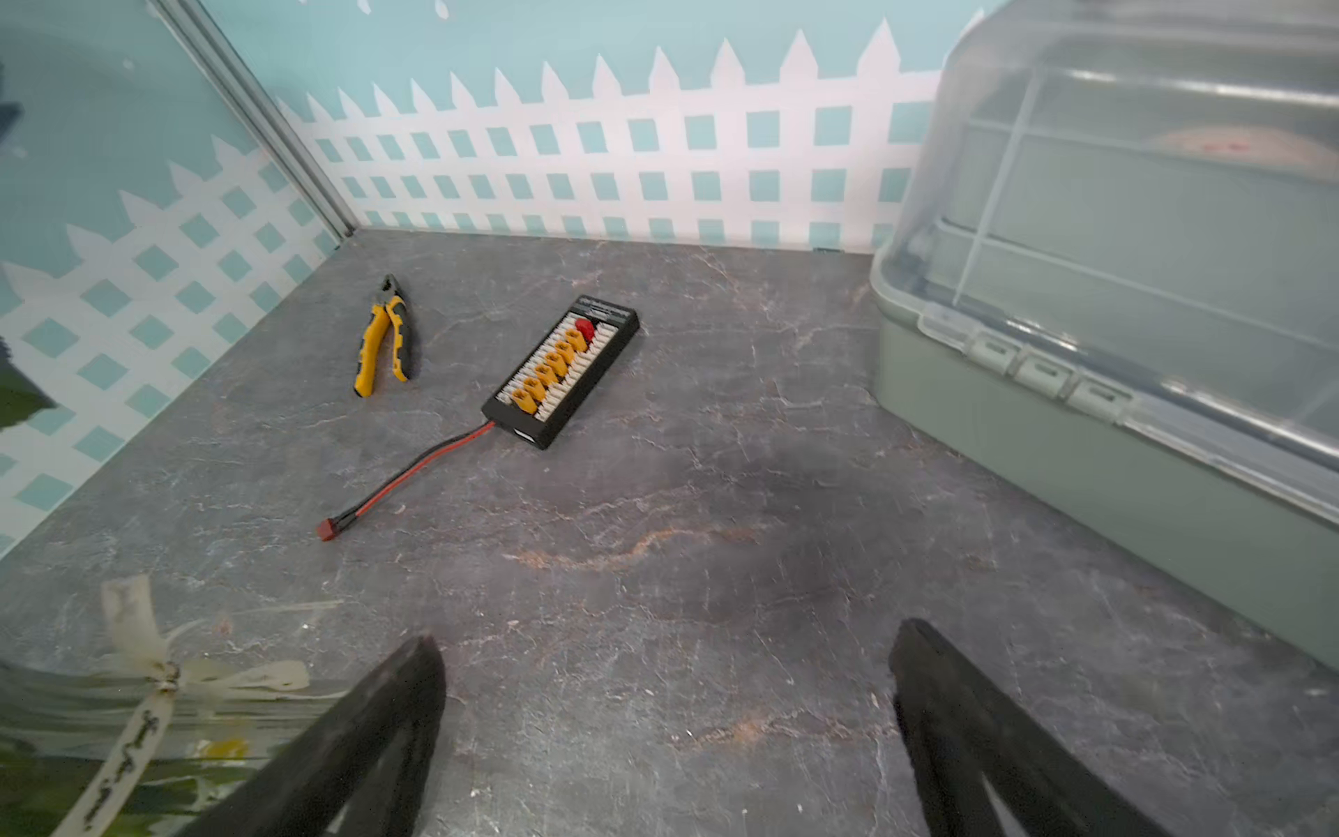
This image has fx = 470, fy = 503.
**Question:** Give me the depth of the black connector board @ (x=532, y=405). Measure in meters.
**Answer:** That's 0.387 m.

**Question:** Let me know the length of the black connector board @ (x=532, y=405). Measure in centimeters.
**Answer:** Looks like 14.4 cm.

